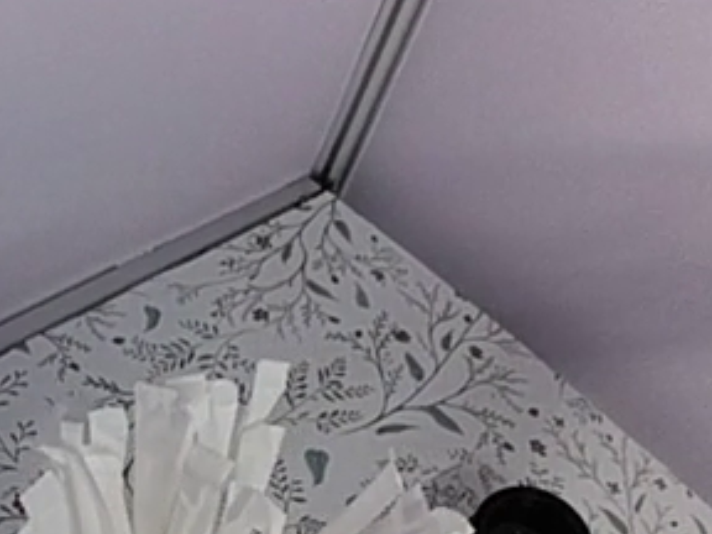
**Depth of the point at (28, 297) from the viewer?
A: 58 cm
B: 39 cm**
A: 58 cm

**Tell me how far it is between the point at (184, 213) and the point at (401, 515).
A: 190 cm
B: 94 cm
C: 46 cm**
C: 46 cm

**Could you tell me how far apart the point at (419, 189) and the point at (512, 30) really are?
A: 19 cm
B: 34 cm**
A: 19 cm

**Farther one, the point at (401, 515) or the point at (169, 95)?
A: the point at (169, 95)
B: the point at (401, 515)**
A: the point at (169, 95)

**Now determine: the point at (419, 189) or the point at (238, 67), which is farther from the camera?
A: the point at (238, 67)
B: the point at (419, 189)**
B: the point at (419, 189)

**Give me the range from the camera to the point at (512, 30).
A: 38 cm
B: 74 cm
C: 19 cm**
B: 74 cm

